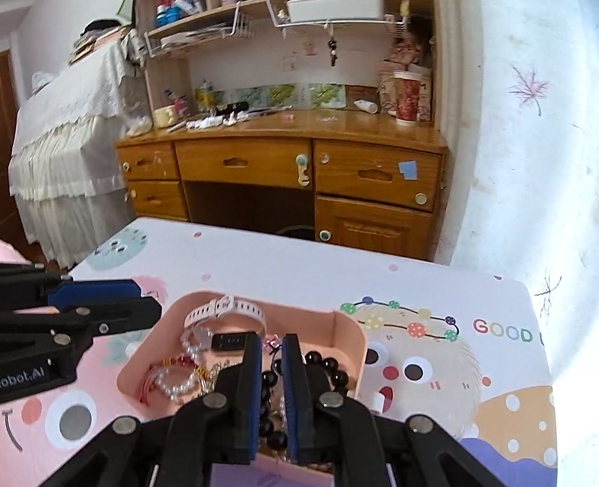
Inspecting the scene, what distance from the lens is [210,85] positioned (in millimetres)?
1271

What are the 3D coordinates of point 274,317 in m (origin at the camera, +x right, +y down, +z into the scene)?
(-0.022, 0.066, 0.258)

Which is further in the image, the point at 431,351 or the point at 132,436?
the point at 431,351

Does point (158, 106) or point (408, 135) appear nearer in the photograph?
point (408, 135)

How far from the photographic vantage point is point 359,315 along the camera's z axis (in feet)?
0.98

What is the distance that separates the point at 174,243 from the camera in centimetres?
43.3

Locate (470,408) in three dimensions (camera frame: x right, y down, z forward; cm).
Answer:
(15.4, 13.8, 19.5)

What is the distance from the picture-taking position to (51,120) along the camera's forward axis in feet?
3.63

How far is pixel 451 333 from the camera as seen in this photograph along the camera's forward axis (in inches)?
10.57

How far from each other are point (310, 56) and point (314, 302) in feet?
3.83

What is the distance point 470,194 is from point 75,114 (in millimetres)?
1558

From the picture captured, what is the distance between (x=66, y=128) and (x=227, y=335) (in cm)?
149.3

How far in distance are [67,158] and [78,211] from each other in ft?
0.98

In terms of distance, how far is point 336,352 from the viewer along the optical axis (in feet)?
0.84

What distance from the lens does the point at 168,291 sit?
33.6cm

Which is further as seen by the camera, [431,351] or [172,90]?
[172,90]

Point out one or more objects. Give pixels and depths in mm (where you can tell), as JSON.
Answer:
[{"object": "small pink jewel", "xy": [269, 344], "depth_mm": 260}, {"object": "lace-covered bed", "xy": [77, 127]}]

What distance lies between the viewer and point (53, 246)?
1.44 meters
